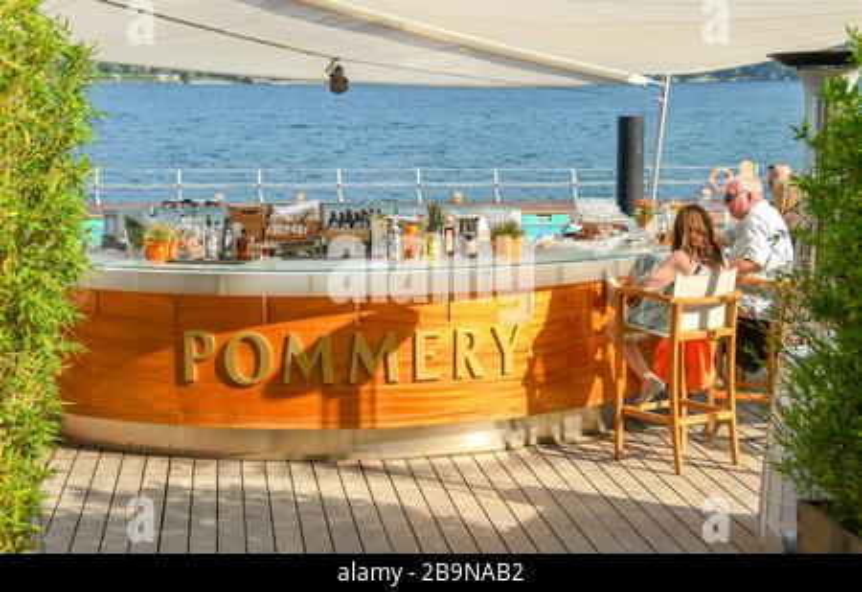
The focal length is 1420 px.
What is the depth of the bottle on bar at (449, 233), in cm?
796.3
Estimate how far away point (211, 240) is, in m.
7.848
